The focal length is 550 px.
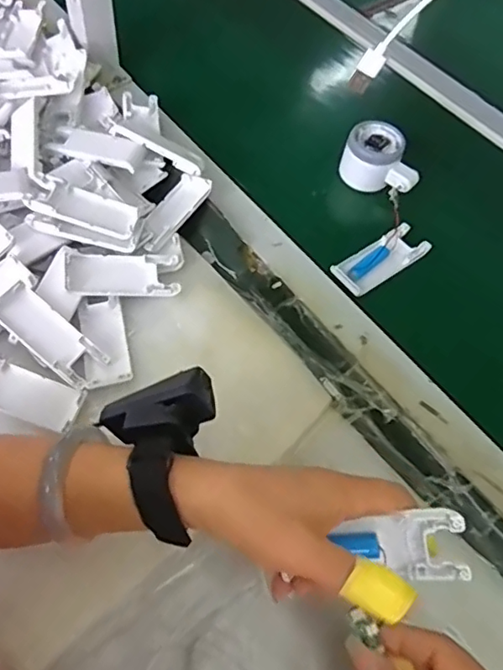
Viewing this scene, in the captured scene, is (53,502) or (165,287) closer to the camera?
(53,502)

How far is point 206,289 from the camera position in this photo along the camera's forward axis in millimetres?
503

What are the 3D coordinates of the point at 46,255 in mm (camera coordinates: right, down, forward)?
(-192, -75, 497)

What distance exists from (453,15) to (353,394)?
624 millimetres

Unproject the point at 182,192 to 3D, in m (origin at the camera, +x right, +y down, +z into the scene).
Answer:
(-0.073, -0.149, 0.564)

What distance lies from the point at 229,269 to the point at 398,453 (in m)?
0.23

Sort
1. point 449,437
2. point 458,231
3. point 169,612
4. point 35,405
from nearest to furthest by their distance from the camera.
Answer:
point 169,612, point 35,405, point 449,437, point 458,231

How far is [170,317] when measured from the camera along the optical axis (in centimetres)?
48.7

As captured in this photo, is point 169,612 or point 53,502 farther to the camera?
point 169,612

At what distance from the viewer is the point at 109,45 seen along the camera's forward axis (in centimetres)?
63.1

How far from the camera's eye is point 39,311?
0.46m

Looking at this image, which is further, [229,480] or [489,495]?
[489,495]

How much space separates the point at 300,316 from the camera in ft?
1.71

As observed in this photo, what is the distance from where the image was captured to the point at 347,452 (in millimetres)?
458

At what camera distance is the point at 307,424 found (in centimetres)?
46.0

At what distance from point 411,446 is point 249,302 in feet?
0.61

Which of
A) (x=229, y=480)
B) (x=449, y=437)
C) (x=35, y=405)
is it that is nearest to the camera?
(x=229, y=480)

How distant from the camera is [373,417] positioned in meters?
0.48

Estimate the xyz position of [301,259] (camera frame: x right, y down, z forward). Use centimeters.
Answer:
(4.9, -7.7, 55.4)

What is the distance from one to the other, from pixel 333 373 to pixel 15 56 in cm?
49.5

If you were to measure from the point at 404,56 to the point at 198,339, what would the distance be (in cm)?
51.8

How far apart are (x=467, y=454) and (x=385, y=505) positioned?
0.602 feet

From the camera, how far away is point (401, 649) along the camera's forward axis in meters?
0.32
